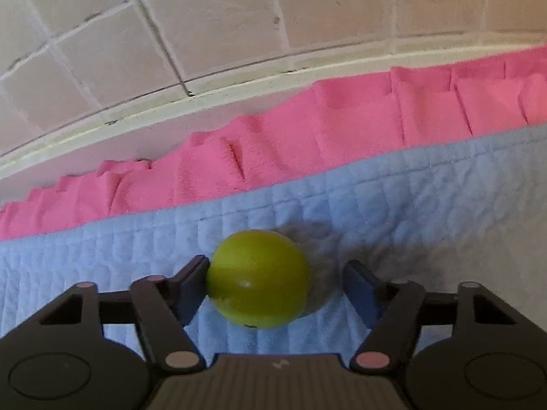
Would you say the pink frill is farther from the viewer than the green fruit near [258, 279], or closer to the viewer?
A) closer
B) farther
B) farther
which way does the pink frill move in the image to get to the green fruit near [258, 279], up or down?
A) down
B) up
A) down
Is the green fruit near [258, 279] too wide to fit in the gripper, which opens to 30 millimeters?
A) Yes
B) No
A) Yes
